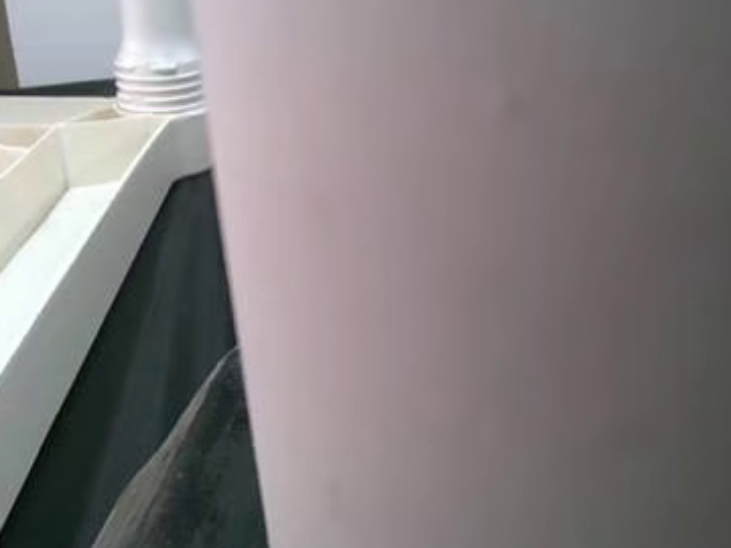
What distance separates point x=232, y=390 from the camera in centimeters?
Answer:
About 7.1 cm
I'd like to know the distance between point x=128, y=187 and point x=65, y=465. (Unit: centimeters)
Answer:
About 15.5 cm
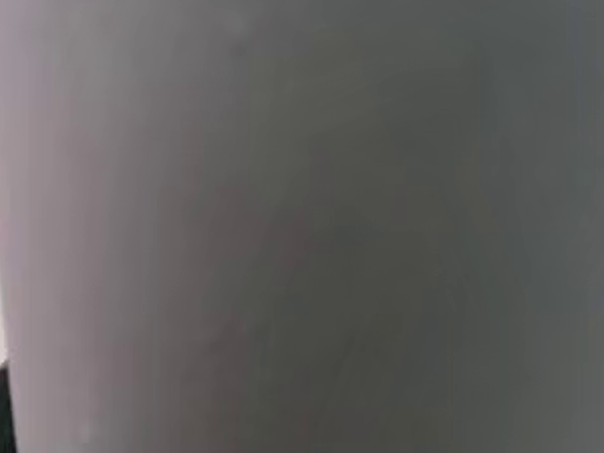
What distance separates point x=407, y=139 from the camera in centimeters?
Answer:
About 4.6 cm
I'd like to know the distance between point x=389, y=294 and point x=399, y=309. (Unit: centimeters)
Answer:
About 0.1 cm
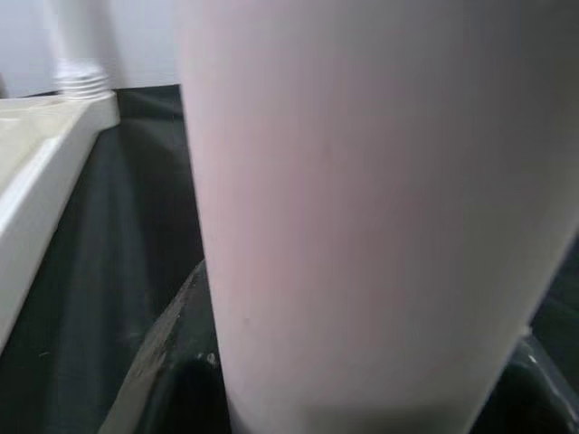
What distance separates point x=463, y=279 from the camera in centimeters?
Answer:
About 4.9 cm
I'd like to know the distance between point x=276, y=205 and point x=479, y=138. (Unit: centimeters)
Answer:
About 2.5 cm
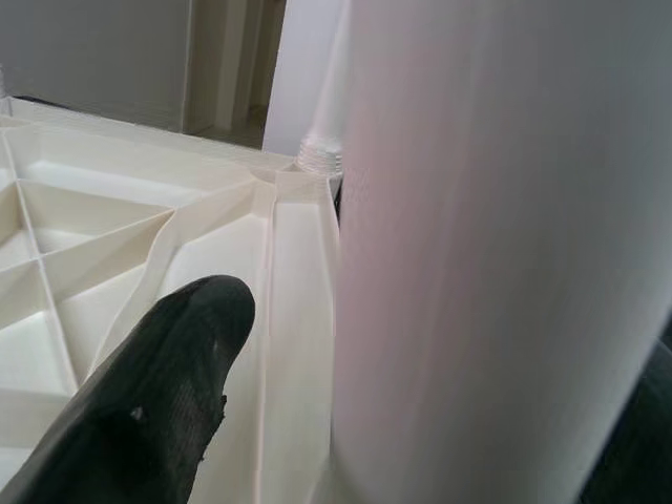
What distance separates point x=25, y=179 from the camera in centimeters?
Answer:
About 25.3 cm
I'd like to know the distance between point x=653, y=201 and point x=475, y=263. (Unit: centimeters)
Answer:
About 1.7 cm
